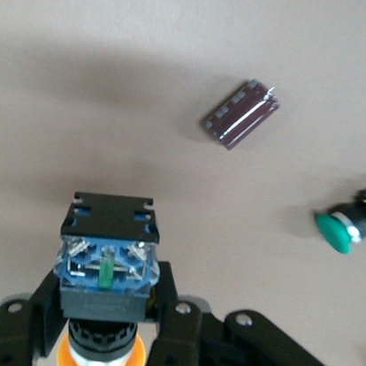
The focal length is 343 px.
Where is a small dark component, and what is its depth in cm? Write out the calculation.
Pixel: (242, 115)
Edge pixels: (211, 137), (268, 88)
Apparent size = √((268 - 211)² + (137 - 88)²) = 75 px
Actual size ≈ 5.5 cm
Depth = focal length × actual size / apparent size = 343 × 5.5 / 75 = 25.2 cm
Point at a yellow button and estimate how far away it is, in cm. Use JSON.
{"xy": [108, 263], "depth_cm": 12.2}
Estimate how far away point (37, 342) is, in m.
0.092
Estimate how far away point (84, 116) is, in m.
0.278
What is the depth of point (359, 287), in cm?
34.3
